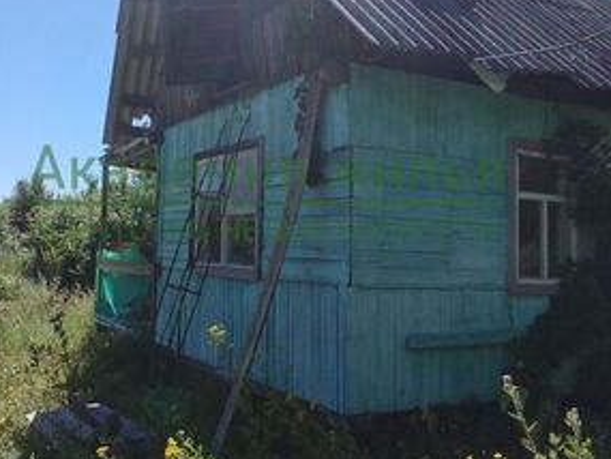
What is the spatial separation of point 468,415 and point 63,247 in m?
12.4

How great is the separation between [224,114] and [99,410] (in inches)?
150

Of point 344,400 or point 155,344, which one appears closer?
point 344,400

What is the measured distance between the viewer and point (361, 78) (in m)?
6.76

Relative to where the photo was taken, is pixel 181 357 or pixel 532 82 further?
pixel 181 357

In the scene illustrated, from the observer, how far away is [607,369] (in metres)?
7.77

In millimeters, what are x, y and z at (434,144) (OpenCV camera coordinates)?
(1189, -818, 7232)

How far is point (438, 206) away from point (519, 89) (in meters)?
1.67

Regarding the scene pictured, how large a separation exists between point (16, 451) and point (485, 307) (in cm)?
455

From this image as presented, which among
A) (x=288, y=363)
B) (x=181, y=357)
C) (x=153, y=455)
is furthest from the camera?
(x=181, y=357)

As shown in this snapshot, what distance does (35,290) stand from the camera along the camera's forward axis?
15.4 meters

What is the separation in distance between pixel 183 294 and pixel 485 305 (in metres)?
3.75

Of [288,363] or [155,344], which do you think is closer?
[288,363]

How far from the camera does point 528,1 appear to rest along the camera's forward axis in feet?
29.4

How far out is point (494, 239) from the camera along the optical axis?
7.70m

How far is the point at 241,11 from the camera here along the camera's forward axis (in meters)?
8.36

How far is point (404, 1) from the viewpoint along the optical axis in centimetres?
689

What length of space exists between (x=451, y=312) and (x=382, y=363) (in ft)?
3.04

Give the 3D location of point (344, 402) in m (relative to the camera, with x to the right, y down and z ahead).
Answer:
(0.30, 1.46, 6.67)

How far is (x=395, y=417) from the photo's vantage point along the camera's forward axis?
7.08m

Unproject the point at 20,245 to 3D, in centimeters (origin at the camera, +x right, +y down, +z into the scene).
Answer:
(-801, 47, 2016)

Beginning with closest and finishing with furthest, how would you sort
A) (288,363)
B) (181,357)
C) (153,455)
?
(153,455) → (288,363) → (181,357)

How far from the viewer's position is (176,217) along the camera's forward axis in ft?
33.2
